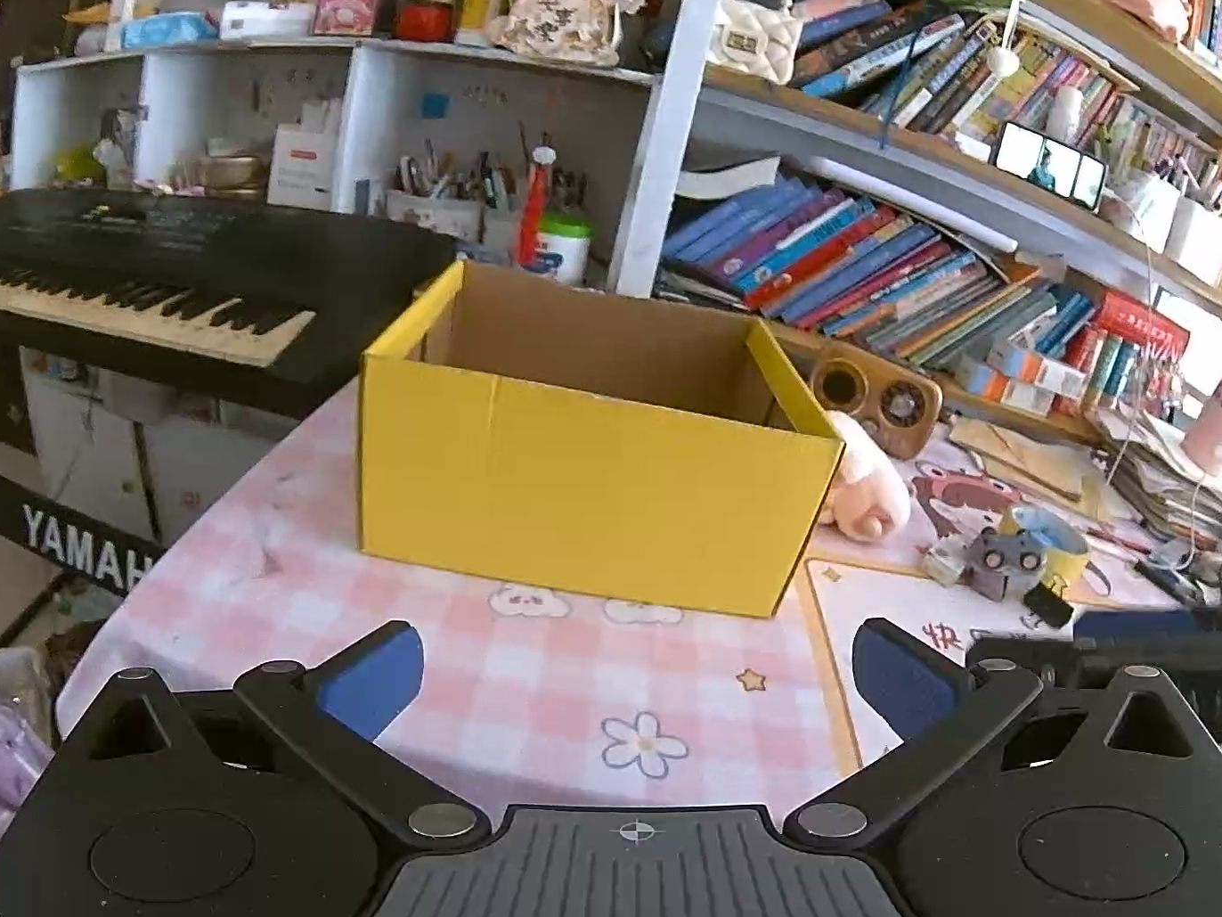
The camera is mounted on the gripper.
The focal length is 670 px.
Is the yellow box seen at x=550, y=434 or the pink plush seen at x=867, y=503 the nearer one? Of the yellow box seen at x=550, y=434 and the pink plush seen at x=867, y=503, the shallower in depth is the yellow box.
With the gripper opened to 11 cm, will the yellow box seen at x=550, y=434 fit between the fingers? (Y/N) N
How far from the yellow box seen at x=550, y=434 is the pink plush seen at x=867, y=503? The actual distance between the pink plush seen at x=867, y=503 and the yellow box seen at x=550, y=434 is close to 25.7 cm.
